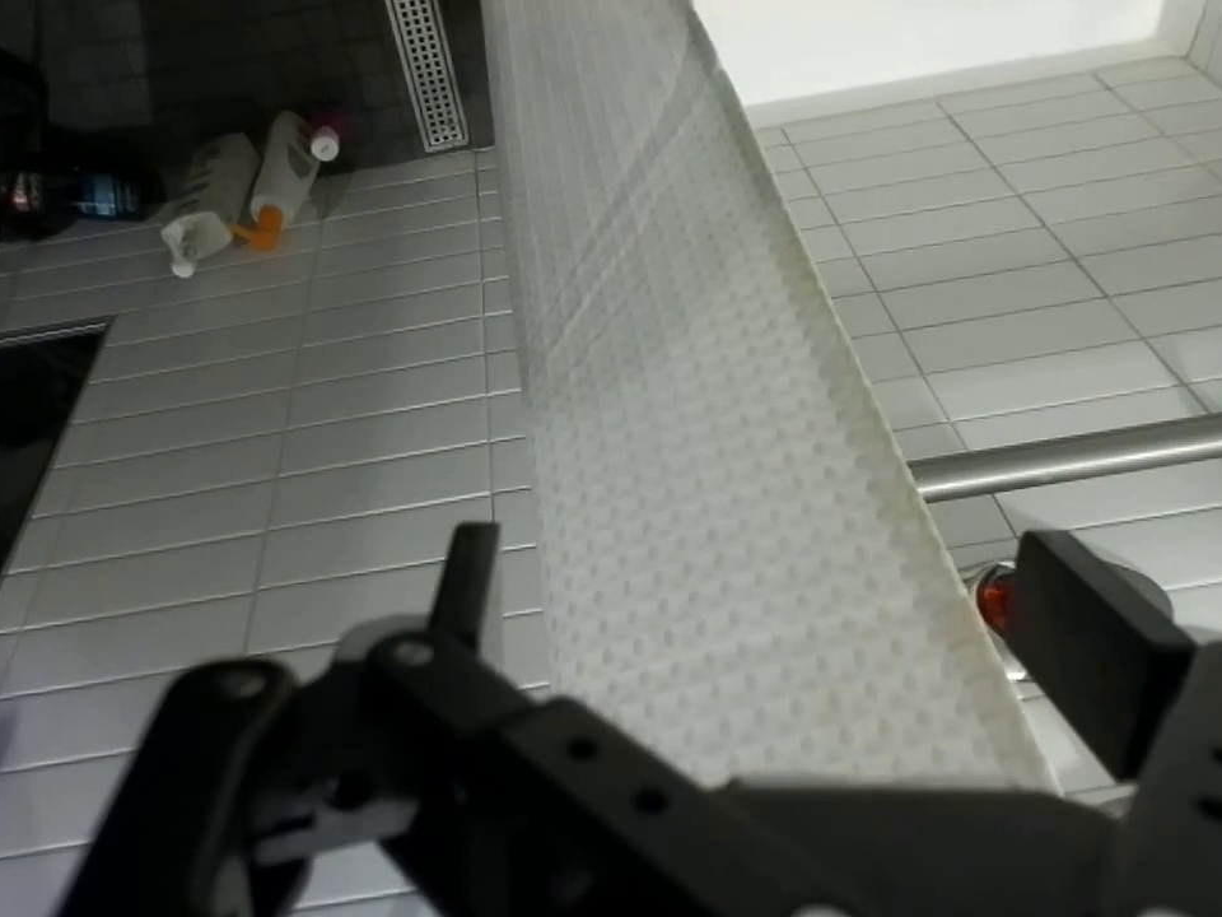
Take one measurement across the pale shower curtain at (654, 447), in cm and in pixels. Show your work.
True size ≈ 11.1 cm
Edge pixels: (537, 503), (854, 354)
Size in pixels = √((854 - 537)² + (503 - 354)²) = 350 px
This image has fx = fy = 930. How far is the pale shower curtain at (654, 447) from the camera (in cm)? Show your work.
Distance = focal length · true size / size in pixels = 930 · 11.1 / 350 = 29.5 cm
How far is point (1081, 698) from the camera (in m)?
0.139
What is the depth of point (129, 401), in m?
1.112
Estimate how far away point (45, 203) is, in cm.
135.3
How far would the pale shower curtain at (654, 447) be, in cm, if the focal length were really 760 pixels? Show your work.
Distance = focal length · true size / size in pixels = 760 · 11.1 / 350 = 24.1 cm
